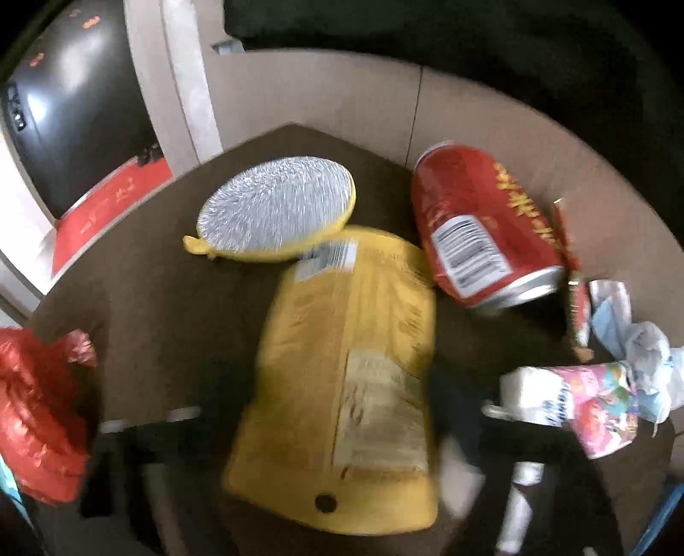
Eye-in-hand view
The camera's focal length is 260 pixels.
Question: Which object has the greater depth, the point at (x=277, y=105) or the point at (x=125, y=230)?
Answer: point at (x=277, y=105)

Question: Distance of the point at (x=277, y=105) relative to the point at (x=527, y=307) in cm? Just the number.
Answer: 35.8

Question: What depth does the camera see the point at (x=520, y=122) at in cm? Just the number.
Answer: 11.2

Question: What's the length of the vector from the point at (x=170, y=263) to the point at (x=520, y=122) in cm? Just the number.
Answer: 25.0

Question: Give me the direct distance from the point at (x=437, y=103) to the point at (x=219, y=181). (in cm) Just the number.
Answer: 18.9

